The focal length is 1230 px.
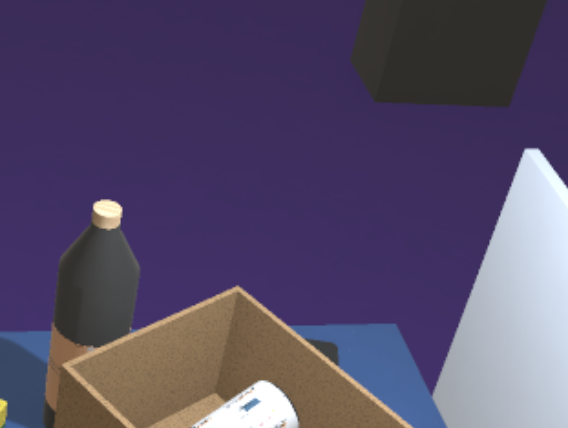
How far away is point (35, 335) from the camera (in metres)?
1.570

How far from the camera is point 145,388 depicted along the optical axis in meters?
1.420

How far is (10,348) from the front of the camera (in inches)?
60.66

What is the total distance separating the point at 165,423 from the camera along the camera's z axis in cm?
148.2

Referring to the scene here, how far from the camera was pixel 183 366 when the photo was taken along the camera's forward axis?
1455 mm

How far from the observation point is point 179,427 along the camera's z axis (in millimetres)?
1482

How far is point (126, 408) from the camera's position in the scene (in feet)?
4.641

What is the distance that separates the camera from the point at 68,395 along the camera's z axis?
1.297 meters
